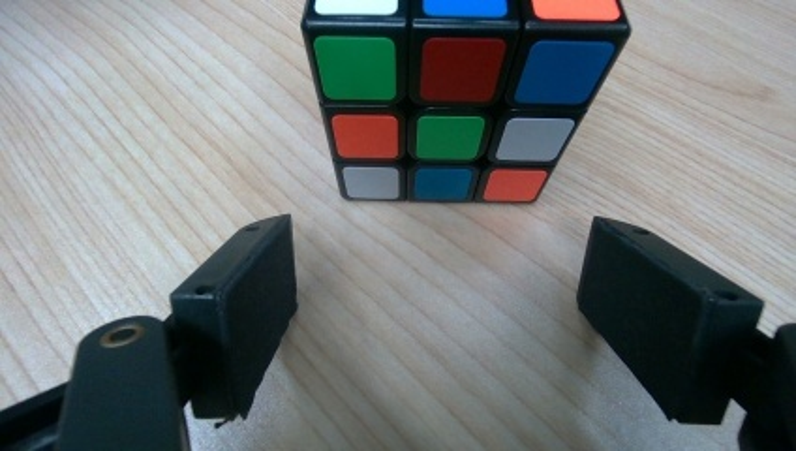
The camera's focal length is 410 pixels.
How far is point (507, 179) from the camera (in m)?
0.09
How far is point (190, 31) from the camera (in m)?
0.15
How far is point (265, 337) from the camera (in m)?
0.07
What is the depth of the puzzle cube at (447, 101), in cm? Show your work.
Real span ≈ 4.9 cm
Endpoints: (320, 101), (590, 101)
Span in the image = 590 − 320 = 270 px
Depth = focal length × real span ÷ span in the image = 410 × 4.9 ÷ 270 = 7.4 cm
